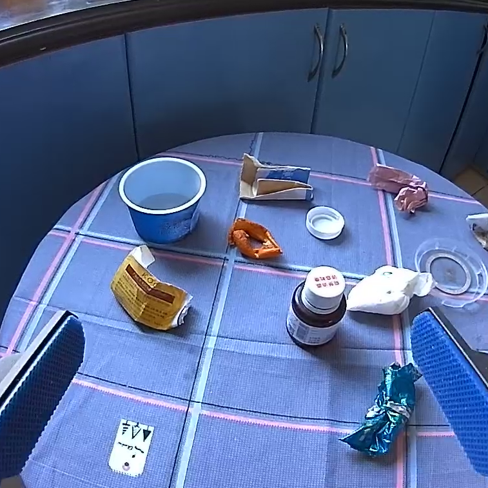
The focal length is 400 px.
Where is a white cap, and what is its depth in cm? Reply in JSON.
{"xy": [325, 285], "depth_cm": 28.4}
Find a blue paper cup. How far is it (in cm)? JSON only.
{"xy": [164, 189], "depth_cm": 42.2}
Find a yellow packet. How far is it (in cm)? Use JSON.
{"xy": [153, 303], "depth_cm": 31.8}
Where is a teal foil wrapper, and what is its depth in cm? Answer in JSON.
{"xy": [385, 419], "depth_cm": 25.0}
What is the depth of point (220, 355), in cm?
31.0
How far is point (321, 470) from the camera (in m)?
0.24
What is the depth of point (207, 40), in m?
0.56
